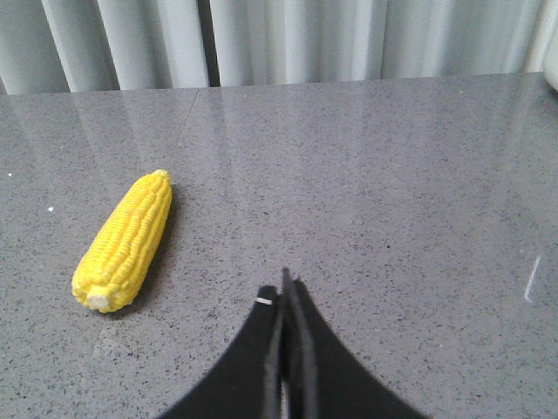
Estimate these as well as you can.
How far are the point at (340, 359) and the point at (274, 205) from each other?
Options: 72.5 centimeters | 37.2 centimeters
37.2 centimeters
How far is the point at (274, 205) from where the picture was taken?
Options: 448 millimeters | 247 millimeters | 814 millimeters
448 millimeters
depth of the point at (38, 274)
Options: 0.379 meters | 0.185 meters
0.379 meters
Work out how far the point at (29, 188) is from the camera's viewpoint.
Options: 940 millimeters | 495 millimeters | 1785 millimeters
495 millimeters
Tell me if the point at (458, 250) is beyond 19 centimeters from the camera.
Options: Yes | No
Yes
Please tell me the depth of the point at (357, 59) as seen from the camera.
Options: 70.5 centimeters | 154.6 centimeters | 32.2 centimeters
70.5 centimeters
